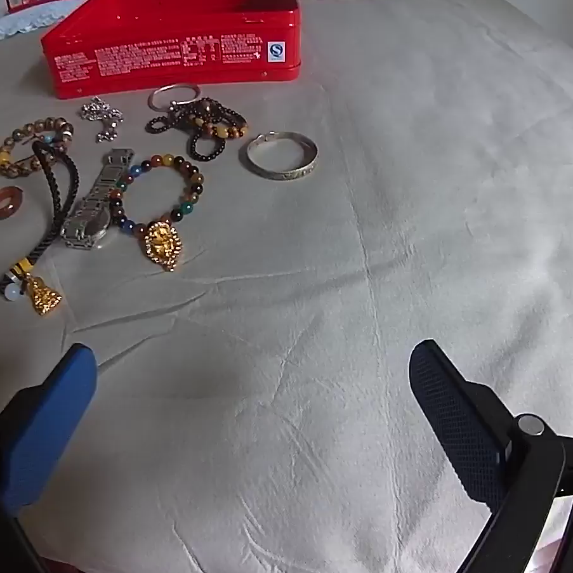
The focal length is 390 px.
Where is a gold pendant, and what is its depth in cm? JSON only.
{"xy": [162, 243], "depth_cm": 21.5}
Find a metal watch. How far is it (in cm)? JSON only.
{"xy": [88, 223], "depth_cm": 21.9}
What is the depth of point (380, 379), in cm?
16.3
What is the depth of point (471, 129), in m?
0.29
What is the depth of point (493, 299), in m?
0.19
